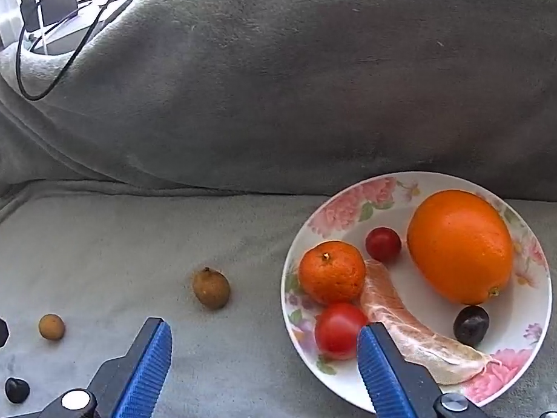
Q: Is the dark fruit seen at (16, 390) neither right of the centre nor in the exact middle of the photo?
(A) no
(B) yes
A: B
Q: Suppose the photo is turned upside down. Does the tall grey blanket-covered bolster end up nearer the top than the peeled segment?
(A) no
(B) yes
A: A
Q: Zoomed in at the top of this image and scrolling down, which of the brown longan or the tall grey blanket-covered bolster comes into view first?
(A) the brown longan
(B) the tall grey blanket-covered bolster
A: B
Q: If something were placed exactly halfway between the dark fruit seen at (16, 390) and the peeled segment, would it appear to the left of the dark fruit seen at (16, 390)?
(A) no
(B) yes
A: A
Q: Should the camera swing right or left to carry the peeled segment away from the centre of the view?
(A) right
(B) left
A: B
